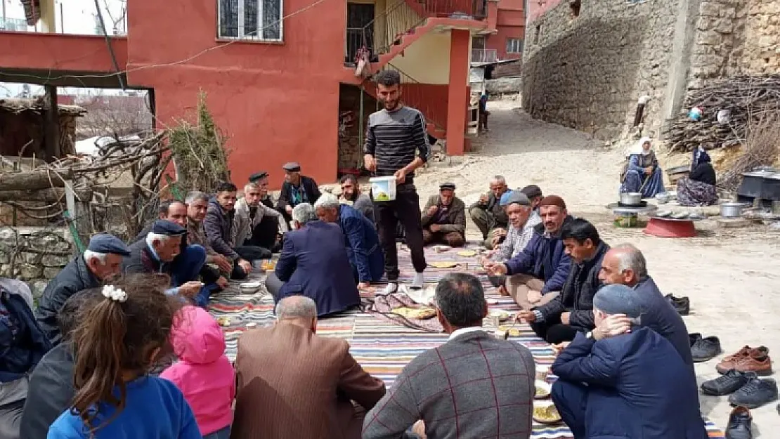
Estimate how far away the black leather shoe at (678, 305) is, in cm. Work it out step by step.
Opposite edges: (668, 293), (688, 315)
Actual span across the view ≈ 27.0 cm
Span in the image = √((688 − 668)² + (315 − 293)²) = 30 px
Focal length ≈ 610 px
Distance from the camera = focal length × actual span / span in the image = 610 × 27.0 / 30 = 549.0 cm
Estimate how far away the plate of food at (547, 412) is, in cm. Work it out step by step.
Opposite edges: (532, 417), (561, 417)
Actual span across the view ≈ 16.7 cm
Span in the image = 561 − 532 = 29 px
Distance from the camera = focal length × actual span / span in the image = 610 × 16.7 / 29 = 351.3 cm
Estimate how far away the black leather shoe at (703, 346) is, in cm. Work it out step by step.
Opposite edges: (690, 348), (721, 348)
Actual span across the view ≈ 23.6 cm
Span in the image = 721 − 690 = 31 px
Distance from the camera = focal length × actual span / span in the image = 610 × 23.6 / 31 = 464.4 cm
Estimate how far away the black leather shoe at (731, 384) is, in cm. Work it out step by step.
Opposite edges: (703, 394), (753, 372)
Actual span across the view ≈ 35.5 cm
Span in the image = √((753 − 703)² + (394 − 372)²) = 55 px
Distance from the camera = focal length × actual span / span in the image = 610 × 35.5 / 55 = 393.7 cm
